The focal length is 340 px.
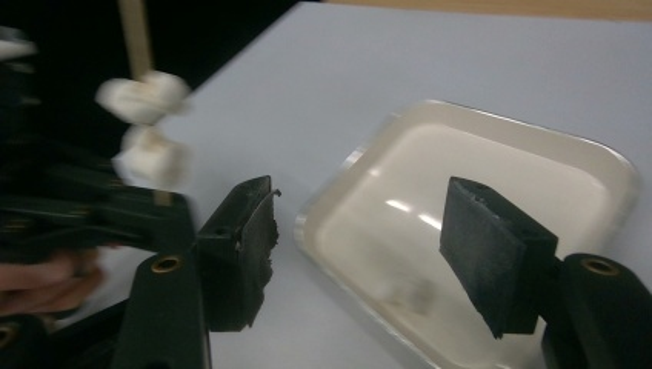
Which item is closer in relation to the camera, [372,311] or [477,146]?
[372,311]

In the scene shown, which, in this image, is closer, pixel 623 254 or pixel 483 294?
pixel 483 294

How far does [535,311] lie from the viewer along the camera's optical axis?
0.233 feet

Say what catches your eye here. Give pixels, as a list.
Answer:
- skewered marshmallows [145, 100]

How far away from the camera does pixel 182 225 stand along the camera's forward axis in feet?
0.468

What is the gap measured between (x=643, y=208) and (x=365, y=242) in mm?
148

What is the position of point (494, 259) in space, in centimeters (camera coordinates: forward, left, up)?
(7.6, -3.9, -1.7)

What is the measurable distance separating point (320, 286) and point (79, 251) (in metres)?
0.133

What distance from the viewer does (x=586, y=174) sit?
189mm

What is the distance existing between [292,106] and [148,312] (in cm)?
31.2

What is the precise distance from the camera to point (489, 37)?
0.298 metres

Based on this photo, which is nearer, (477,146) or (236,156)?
(477,146)

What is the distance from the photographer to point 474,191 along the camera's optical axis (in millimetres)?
89

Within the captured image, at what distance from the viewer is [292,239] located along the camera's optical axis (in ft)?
0.806

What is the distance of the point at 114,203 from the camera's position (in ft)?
0.481

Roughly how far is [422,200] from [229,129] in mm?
236

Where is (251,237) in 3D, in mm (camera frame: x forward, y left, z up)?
(77, 17, -12)

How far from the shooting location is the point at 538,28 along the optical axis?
0.922 ft
